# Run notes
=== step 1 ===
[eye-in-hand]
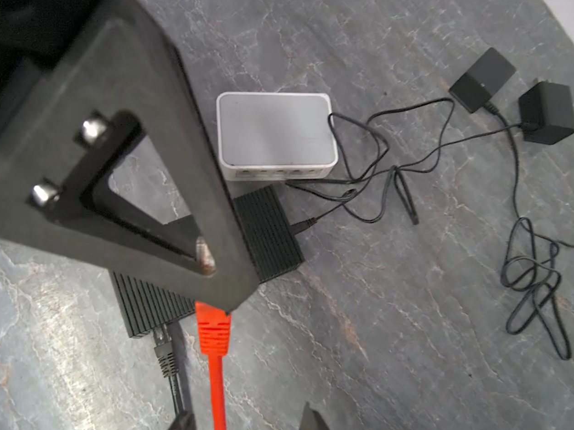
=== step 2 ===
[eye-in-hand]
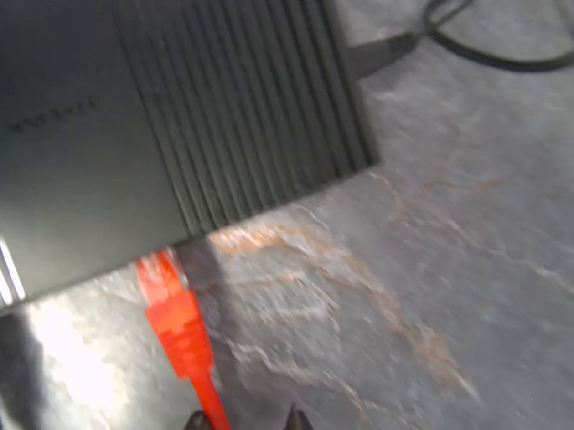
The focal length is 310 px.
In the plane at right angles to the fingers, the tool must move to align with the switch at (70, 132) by 3.8 cm left and 7.9 cm up.
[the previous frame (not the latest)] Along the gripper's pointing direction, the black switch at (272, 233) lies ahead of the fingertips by 16.1 cm.
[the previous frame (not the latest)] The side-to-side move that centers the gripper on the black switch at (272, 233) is 2.3 cm right.
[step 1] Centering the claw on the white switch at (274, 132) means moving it 2.7 cm right and 5.5 cm up.
